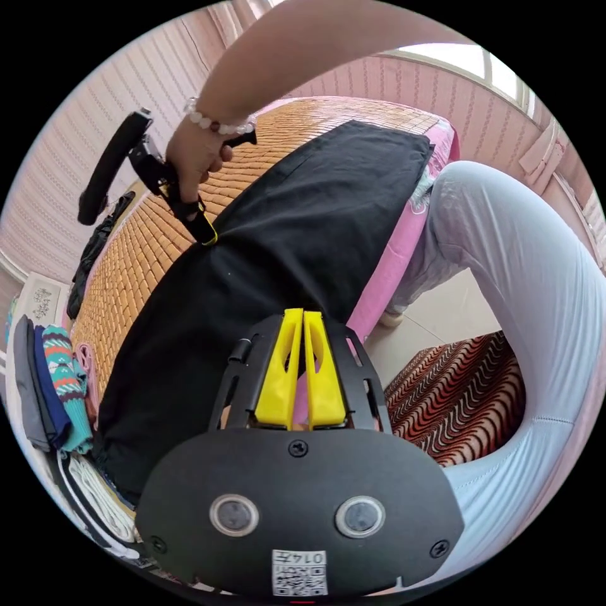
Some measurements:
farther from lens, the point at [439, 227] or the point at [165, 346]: point at [439, 227]
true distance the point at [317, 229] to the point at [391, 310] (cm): 57.2
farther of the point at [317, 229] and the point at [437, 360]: point at [437, 360]
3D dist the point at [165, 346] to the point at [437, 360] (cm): 63.1
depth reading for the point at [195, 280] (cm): 22.0
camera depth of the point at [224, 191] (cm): 34.8
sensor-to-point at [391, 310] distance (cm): 67.0
